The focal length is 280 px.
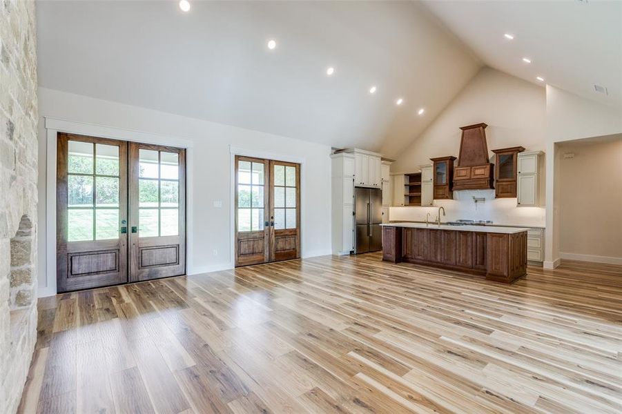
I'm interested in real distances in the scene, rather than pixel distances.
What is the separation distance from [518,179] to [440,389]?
6276 mm

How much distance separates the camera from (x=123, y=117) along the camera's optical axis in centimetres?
449

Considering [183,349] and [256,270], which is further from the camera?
[256,270]

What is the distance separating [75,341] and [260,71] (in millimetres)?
4369

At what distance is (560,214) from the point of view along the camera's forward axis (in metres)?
6.85

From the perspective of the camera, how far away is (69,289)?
13.4ft

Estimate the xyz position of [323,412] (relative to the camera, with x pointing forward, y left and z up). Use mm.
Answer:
(1699, -75, -1244)

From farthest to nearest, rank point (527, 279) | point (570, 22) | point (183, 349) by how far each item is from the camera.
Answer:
point (527, 279), point (570, 22), point (183, 349)

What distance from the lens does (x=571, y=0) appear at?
270 cm

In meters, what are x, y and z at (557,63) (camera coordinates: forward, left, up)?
(4.38, -3.85, 2.24)

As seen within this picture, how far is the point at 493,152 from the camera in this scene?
23.0 ft

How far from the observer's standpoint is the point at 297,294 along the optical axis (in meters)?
4.02

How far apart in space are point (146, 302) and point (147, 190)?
6.47 feet

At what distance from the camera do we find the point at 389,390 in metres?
1.91

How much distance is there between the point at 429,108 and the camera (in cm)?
789

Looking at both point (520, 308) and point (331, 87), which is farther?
point (331, 87)

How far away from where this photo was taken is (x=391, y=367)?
7.15 feet

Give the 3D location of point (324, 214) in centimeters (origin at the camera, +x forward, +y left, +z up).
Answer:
(734, -36, -19)

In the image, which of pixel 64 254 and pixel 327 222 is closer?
pixel 64 254

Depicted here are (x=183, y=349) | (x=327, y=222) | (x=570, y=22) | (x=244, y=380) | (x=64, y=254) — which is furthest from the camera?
(x=327, y=222)

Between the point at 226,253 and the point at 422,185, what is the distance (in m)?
5.87

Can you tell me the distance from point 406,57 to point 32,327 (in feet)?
23.0

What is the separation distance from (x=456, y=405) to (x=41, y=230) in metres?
5.15
